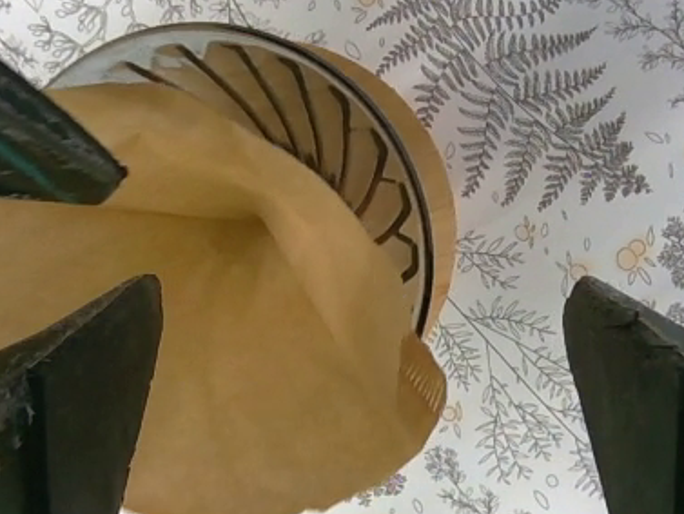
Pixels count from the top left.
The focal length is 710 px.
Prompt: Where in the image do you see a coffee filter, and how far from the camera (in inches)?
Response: column 195, row 353, 7.5 inches

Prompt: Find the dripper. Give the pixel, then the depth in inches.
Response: column 358, row 160, 6.5 inches

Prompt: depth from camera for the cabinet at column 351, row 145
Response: There isn't a cabinet in this view.

